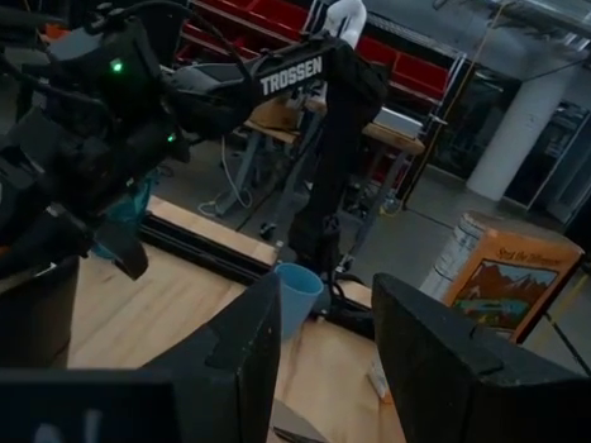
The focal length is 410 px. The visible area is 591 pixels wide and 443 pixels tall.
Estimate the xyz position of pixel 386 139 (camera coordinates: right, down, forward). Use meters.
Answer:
(0.552, -0.494, 2.485)

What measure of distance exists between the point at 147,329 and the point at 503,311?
1.652 feet

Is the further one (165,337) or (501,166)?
(501,166)

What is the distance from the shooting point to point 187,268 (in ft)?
2.368

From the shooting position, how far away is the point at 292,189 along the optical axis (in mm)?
2733

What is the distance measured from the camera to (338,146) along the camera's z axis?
61.9 cm

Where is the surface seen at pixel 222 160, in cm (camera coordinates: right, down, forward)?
(-69.9, -58.4, 391.1)

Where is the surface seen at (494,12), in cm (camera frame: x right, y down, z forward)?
(226.7, -239.1, 464.4)

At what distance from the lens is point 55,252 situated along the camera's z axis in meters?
0.339

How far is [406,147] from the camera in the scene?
8.147ft

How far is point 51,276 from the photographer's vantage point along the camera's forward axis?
363 mm

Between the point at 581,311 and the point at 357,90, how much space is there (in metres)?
4.433

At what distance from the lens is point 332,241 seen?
712mm

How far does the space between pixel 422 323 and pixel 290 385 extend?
1.749 feet

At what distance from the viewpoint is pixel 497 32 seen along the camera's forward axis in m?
4.906

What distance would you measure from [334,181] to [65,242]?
1.344ft

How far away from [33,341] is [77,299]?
0.688 ft

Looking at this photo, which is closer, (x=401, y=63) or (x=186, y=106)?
(x=186, y=106)

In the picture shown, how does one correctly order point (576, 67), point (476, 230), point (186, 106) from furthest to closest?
point (576, 67) → point (476, 230) → point (186, 106)

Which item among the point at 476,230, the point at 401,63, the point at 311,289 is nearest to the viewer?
the point at 476,230

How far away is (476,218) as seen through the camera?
501 millimetres

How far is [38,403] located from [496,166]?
6038 millimetres
